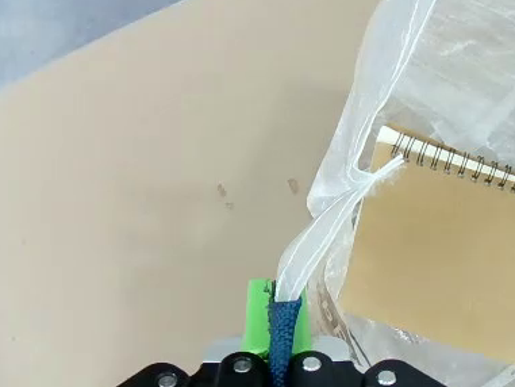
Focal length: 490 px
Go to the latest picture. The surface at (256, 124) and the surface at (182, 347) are 7.6 inches apart.
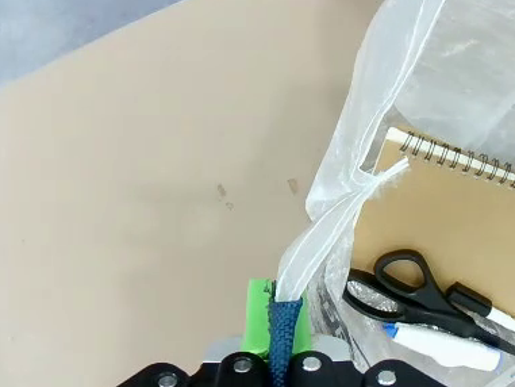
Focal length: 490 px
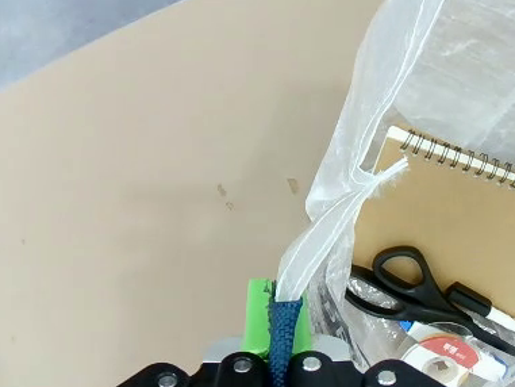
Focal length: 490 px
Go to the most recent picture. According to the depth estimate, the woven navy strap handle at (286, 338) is 4.8 inches from the camera.
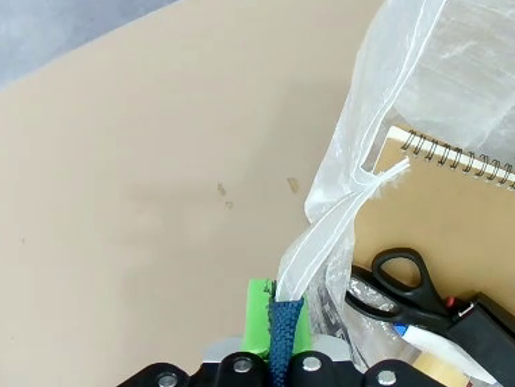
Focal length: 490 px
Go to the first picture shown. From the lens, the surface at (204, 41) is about 15.8 inches away.
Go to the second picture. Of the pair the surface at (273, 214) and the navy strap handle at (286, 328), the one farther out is the surface at (273, 214).
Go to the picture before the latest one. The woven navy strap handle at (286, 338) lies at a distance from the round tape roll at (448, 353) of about 9.2 inches.
